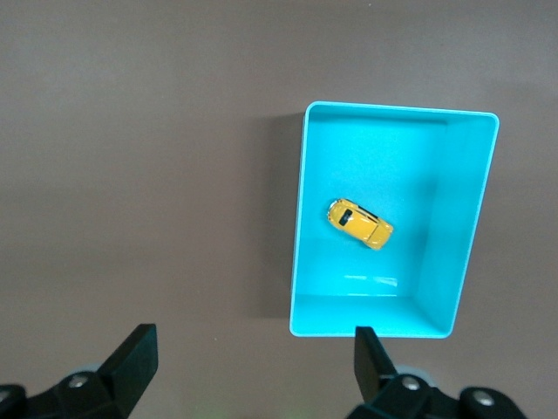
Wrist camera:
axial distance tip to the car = 34 cm
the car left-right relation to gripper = Right
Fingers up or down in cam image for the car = Up
